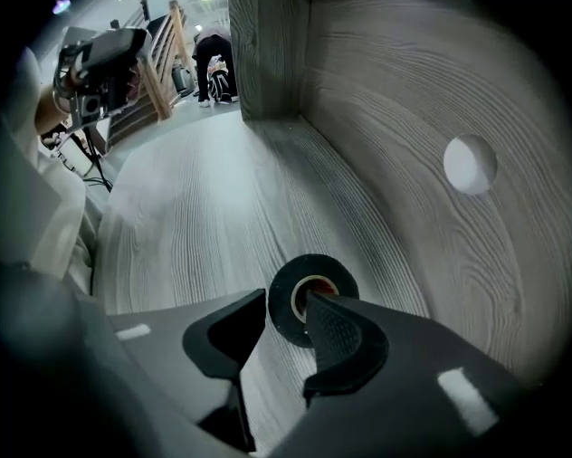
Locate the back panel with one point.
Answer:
(395,107)

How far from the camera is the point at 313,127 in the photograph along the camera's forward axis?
0.22 metres

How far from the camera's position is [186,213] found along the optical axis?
144mm

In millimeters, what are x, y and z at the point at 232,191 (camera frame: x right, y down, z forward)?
(-66, -46, 157)

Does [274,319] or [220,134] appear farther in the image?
[220,134]

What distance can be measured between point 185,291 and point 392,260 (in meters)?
0.22

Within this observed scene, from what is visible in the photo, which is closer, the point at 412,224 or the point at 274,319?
the point at 274,319

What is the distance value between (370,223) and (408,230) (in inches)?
1.91

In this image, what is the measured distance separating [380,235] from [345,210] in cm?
5.0

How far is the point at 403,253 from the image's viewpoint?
12.9 centimetres

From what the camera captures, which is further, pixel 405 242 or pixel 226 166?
pixel 226 166

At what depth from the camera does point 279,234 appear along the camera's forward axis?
5.39 inches

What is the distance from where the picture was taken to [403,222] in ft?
0.44

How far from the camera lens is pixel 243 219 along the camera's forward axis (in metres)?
0.14

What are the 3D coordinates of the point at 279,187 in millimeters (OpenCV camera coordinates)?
(-8, -49, 160)

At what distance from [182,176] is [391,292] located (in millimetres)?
306

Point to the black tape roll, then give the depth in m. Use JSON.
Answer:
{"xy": [282, 290], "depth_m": 0.105}

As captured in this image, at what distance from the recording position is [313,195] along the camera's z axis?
156 mm

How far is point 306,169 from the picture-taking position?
17.2cm
